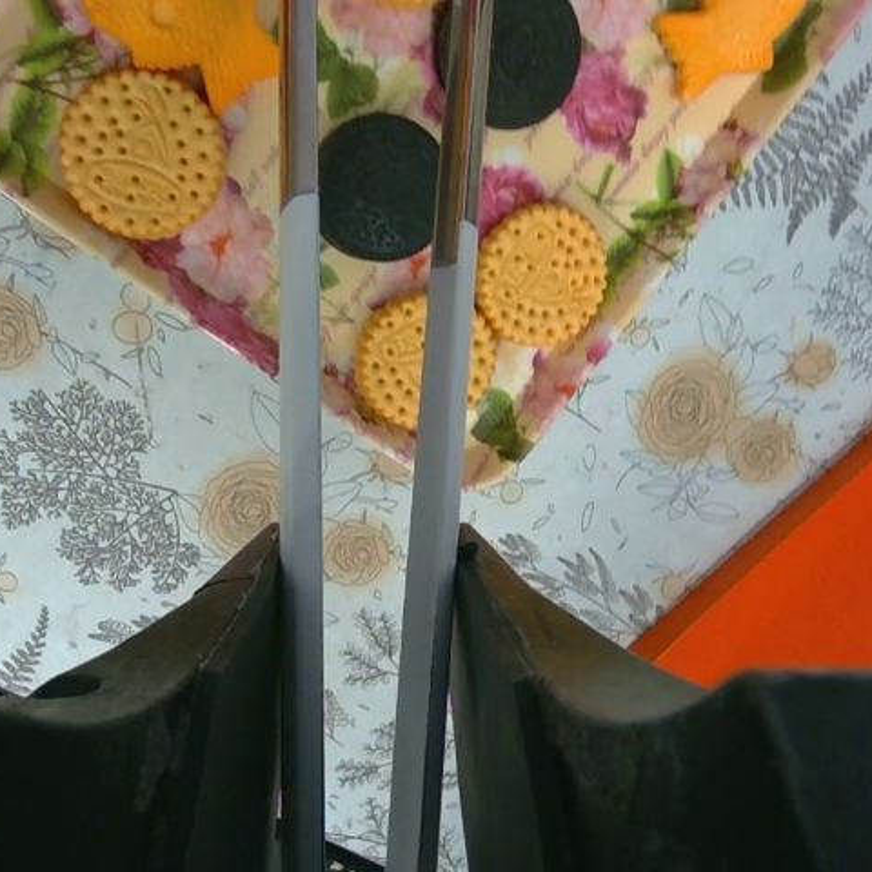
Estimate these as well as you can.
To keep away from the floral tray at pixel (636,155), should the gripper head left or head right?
left

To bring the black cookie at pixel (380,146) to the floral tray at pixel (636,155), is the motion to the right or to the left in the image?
right

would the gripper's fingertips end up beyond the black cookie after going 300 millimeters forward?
Yes

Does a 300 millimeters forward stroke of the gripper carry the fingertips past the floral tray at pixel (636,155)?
Yes

